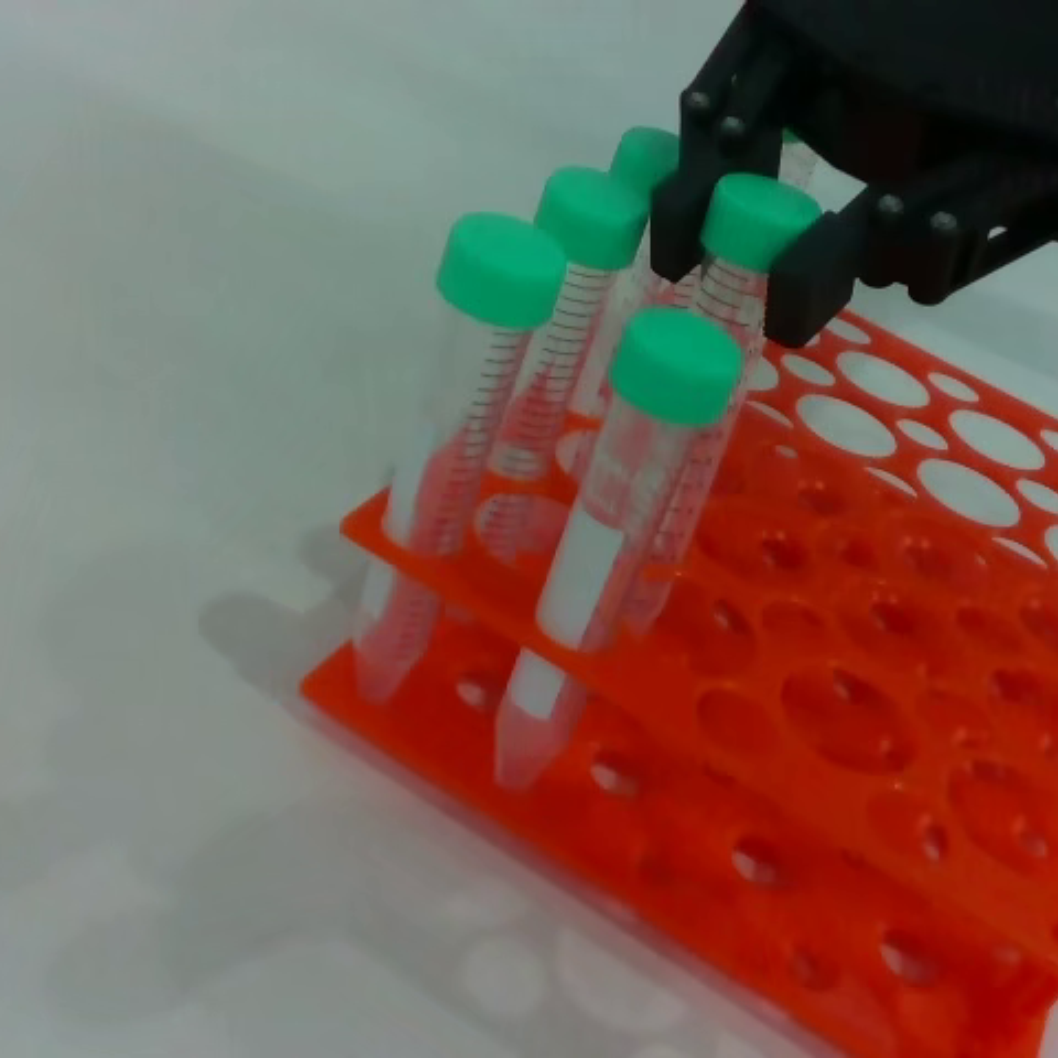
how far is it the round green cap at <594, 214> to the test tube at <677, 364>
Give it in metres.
About 0.050 metres.

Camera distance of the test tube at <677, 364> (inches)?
About 8.3 inches.

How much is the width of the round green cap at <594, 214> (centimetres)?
About 1.9 centimetres.

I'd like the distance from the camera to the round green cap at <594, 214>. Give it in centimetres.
About 24.7 centimetres.

